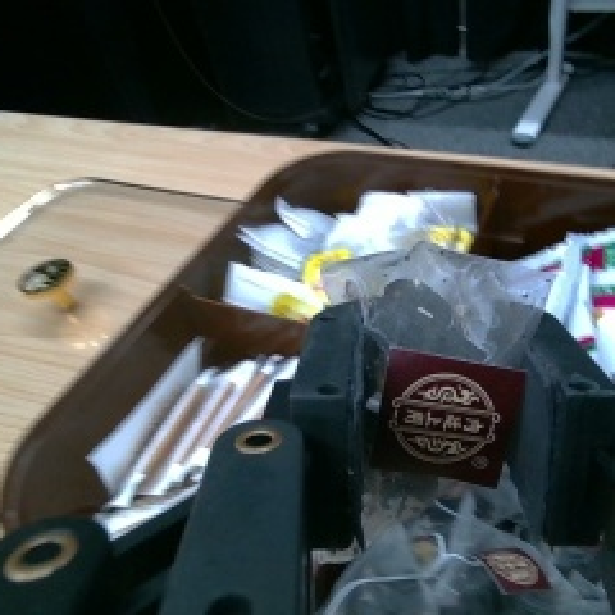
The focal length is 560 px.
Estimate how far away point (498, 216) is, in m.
0.314
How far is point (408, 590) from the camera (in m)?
0.173
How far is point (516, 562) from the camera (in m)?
0.172
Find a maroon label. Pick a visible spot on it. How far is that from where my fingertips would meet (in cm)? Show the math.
Where the fingertips would meet: pixel (425, 339), depth ≈ 11.2 cm
Maroon label: pixel (452, 401), depth ≈ 8.7 cm
Forward = object depth - fingertip depth = 8.7 - 11.2 = -2.5 cm
Right of the fingertips ≈ 0.2 cm
Down from the fingertips ≈ 0.8 cm
Distance = √(forward² + right² + down²) = √((-2.5)² + 0.2² + 0.8²) = 2.6 cm
